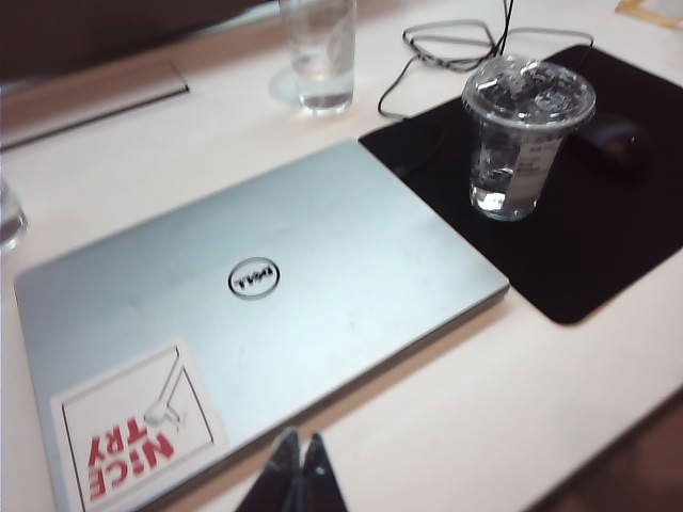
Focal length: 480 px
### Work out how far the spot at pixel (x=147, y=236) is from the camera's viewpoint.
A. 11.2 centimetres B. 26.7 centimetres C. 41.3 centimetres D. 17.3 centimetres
C

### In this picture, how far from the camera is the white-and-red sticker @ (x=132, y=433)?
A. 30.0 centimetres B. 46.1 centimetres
A

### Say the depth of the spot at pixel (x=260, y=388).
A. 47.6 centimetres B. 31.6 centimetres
B

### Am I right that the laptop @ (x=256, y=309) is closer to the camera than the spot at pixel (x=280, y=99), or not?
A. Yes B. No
A

